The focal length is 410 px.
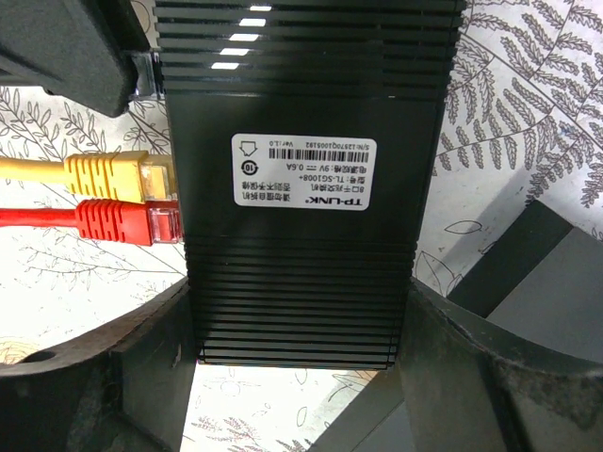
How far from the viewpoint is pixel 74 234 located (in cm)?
15.8

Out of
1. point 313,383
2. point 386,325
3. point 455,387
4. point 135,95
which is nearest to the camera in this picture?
point 455,387

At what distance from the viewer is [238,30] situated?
87 millimetres

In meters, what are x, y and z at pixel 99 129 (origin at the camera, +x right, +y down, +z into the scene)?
(-0.070, -0.034, 0.141)

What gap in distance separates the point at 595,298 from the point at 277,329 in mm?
97

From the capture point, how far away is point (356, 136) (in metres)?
0.10

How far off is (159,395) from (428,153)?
8.7 centimetres

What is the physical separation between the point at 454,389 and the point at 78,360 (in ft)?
0.23

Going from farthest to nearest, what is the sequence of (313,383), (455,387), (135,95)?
1. (313,383)
2. (135,95)
3. (455,387)

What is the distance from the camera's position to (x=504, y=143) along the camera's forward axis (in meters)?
0.13

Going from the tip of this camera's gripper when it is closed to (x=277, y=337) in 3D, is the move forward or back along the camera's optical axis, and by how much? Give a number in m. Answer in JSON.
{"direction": "back", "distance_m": 0.021}

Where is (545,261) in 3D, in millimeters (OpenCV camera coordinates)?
(72, 10, 119)

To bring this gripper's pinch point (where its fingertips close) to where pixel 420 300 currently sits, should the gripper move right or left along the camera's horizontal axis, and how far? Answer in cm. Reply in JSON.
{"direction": "right", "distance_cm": 3.4}

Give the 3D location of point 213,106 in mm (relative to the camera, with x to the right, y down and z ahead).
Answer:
(-21, -28, 95)

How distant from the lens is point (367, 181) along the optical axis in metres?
0.10

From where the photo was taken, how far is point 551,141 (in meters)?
0.13

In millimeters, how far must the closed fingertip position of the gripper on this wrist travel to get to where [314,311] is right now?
27

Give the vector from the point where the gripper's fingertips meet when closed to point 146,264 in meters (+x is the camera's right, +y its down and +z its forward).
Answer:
(-0.060, -0.005, 0.011)

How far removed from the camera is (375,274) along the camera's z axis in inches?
4.61

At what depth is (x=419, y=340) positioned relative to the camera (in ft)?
0.35

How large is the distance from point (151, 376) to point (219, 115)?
62 mm

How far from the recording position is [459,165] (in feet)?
0.45

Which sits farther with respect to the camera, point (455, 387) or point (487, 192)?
point (487, 192)

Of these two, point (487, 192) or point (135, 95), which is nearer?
point (135, 95)

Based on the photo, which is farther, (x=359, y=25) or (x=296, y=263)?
(x=296, y=263)

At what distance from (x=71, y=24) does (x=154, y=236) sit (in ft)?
0.20
